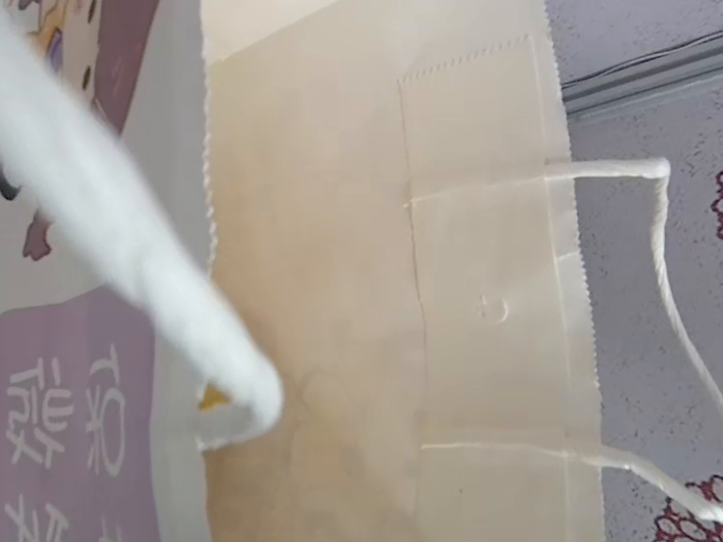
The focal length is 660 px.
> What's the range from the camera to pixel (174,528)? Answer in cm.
9.3
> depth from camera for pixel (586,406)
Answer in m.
0.207
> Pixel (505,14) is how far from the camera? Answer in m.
0.210
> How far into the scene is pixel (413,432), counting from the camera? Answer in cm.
22.7
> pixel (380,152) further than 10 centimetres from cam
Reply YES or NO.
YES.
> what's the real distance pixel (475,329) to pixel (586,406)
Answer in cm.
3.7
